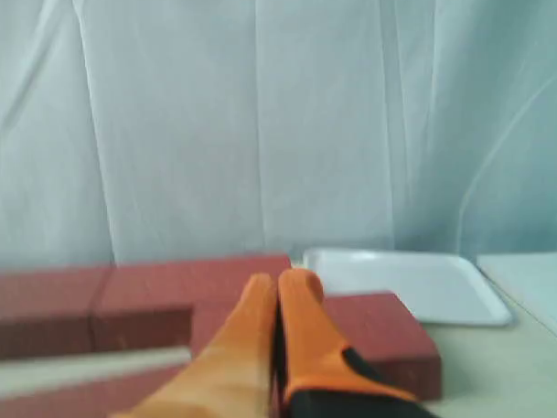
How far away from the viewer does pixel x=544, y=69 sit? 687 mm.
Is the camera more than 400 mm away from the whole white tray at x=402, y=283? (Y/N) Y.
From the camera, how far is pixel x=248, y=97? 665 mm.
I want to know how far pixel x=6, y=152 is from the camera. 682 mm.
Along the viewing direction, how far away is pixel x=202, y=114? 671 mm.
Compared with pixel x=261, y=219, is pixel x=164, y=350 farther from the camera? (Y/N) N.
camera to pixel x=97, y=211 distance pls 715 mm.
Quick check: how far is pixel x=97, y=211 from the whole white tray at x=402, y=283? 478 mm.
